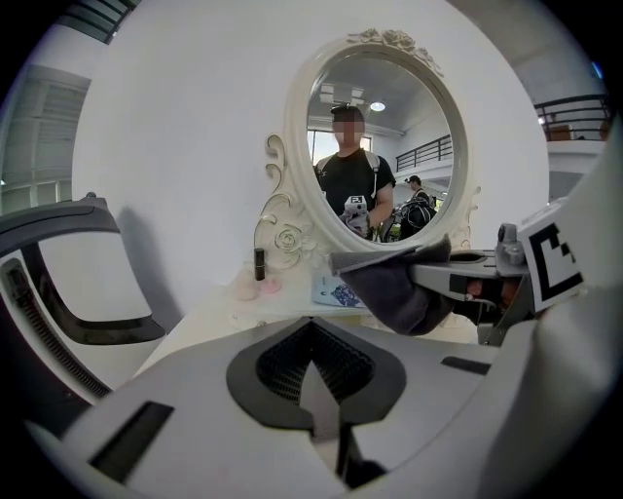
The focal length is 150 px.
Report the point-to-point distance between pixel (247, 140) and the cloth near (394, 287). Use mm. Format: JSON Answer: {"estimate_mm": 397}
How far away does pixel (247, 140) sit from the point where this was shot, in mm? Format: JSON Answer: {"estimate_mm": 277}
In this picture, how far from the camera is the cloth near (394, 287), in mm? Format: JSON Answer: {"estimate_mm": 155}
